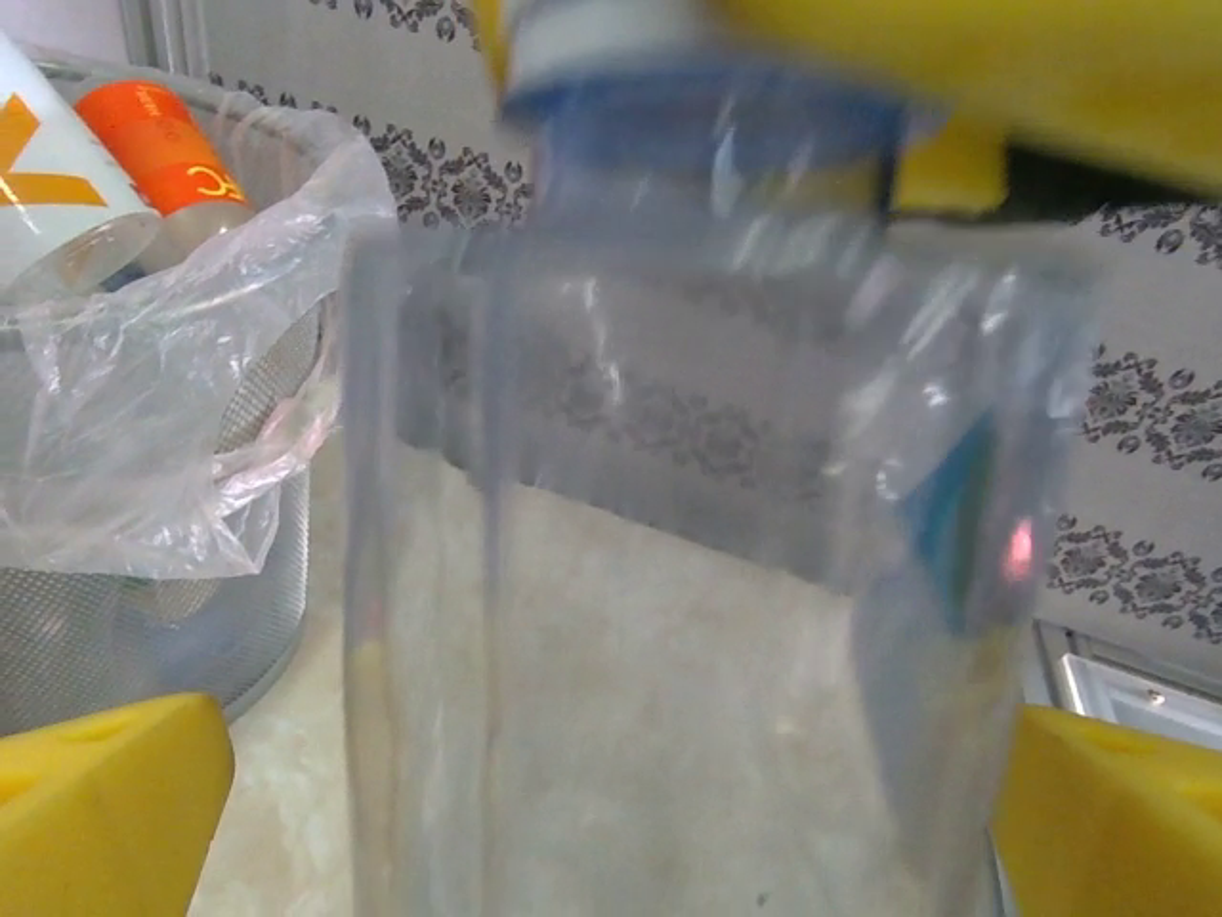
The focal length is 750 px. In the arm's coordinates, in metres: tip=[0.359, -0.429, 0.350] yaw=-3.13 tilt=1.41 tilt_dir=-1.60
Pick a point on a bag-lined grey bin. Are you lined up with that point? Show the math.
Bag-lined grey bin: at (172, 593)
Where the gripper would land if it went straight down: below the image
Gap right in the image ≈ -0.155 m
Gap up in the image ≈ 0.179 m
Image right, in the arm's axes = (cos(yaw), sin(yaw)) = (cos(-3.13), sin(-3.13)) = (-1.000, -0.012)
Image up, in the arm's axes = (-sin(yaw), cos(yaw)) = (0.012, -1.000)
Move = gap right · image right + gap up · image up = -0.155 · (-1.000, -0.012) + 0.179 · (0.012, -1.000) = (0.157, -0.177) m
New position = tip + move = (0.359, -0.429) + (0.157, -0.177) = (0.516, -0.606) m
Length of the move = √(0.157² + (-0.177)²) = 0.237 m
Lined up (within 0.02 m)? 0.237 ≥ 0.02, so no
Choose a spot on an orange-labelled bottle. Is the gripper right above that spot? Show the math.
Orange-labelled bottle: at (163, 144)
Where the gripper would land if it went straight down: below the image
Gap right in the image ≈ -0.198 m
Gap up in the image ≈ 0.302 m
Image right, in the arm's axes = (cos(yaw), sin(yaw)) = (cos(-3.13), sin(-3.13)) = (-1.000, -0.012)
Image up, in the arm's axes = (-sin(yaw), cos(yaw)) = (0.012, -1.000)
Move = gap right · image right + gap up · image up = -0.198 · (-1.000, -0.012) + 0.302 · (0.012, -1.000) = (0.202, -0.300) m
New position = tip + move = (0.359, -0.429) + (0.202, -0.300) = (0.561, -0.729) m
Length of the move = √(0.202² + (-0.300)²) = 0.362 m
Lined up (within 0.02 m)? 0.362 ≥ 0.02, so no
